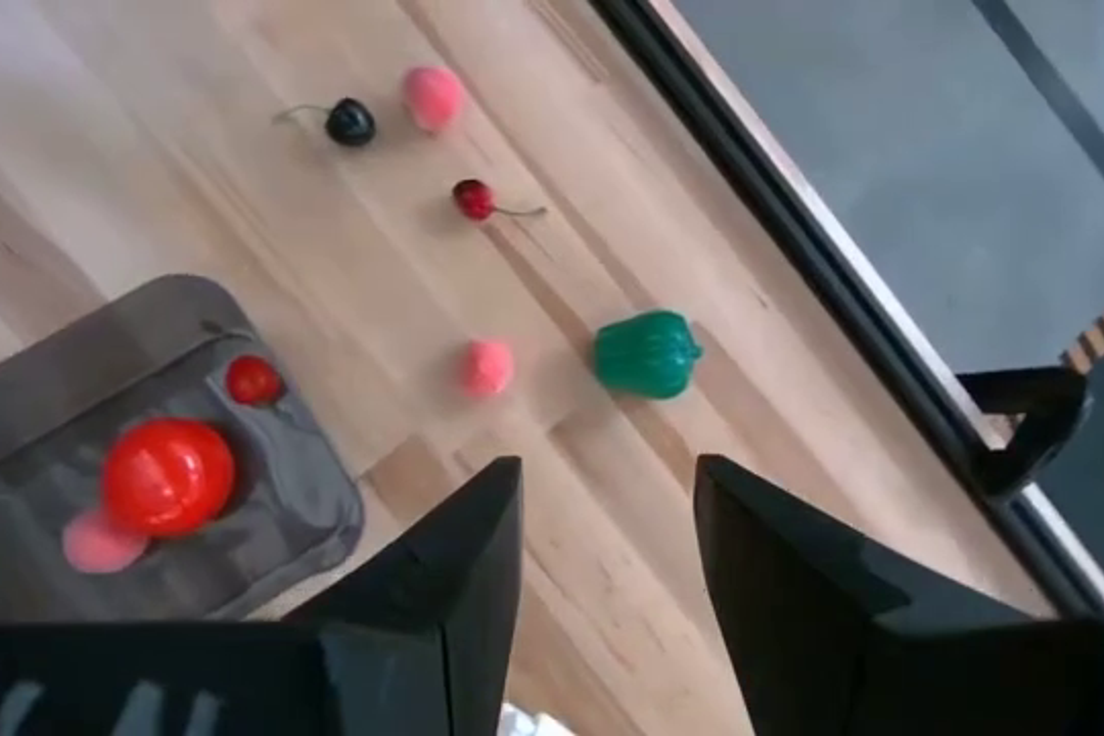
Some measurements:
Edge to edge, how wide is the green pepper at (649, 352)?
Answer:
5.9cm.
